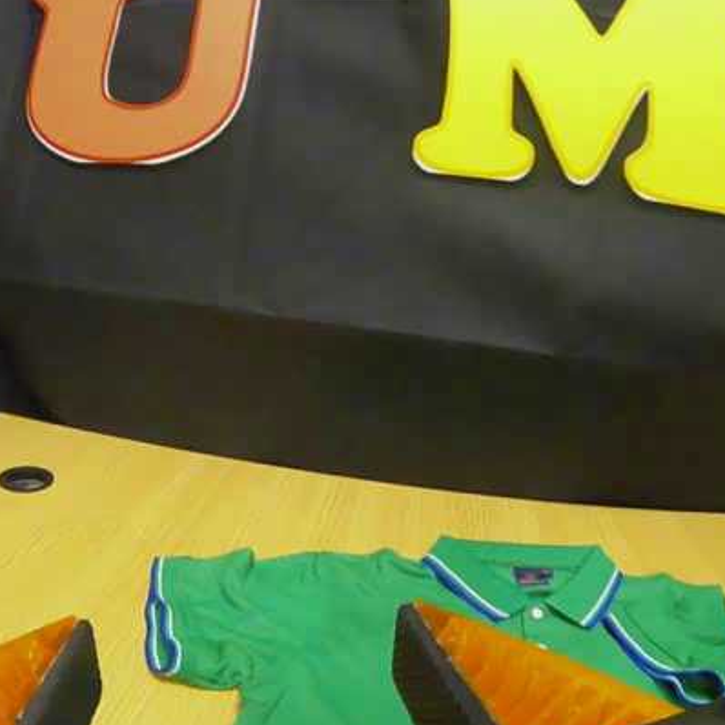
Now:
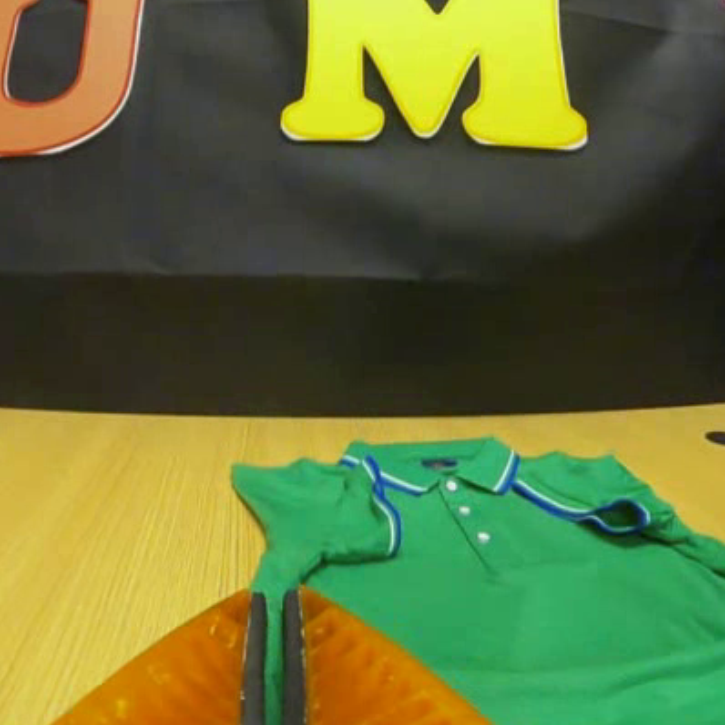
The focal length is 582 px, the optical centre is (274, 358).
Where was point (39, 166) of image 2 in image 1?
[139, 177]
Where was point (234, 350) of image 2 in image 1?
[333, 407]
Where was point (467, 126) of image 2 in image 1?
[629, 176]
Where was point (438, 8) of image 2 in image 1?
[601, 28]
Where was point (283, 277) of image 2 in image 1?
[398, 335]
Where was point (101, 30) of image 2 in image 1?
[212, 26]
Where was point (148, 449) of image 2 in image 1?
[218, 510]
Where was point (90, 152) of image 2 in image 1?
[196, 165]
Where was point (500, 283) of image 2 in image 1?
[642, 366]
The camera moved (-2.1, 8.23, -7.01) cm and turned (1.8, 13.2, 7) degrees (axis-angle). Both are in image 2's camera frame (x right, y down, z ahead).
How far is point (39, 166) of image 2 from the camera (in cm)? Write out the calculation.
Same point in image 1: (139, 177)
Lens distortion: too large to triangulate
Depth ~ 58.6 cm
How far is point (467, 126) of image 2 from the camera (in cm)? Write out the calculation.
Same point in image 1: (629, 176)
Lens distortion: too large to triangulate
Depth ~ 56.2 cm
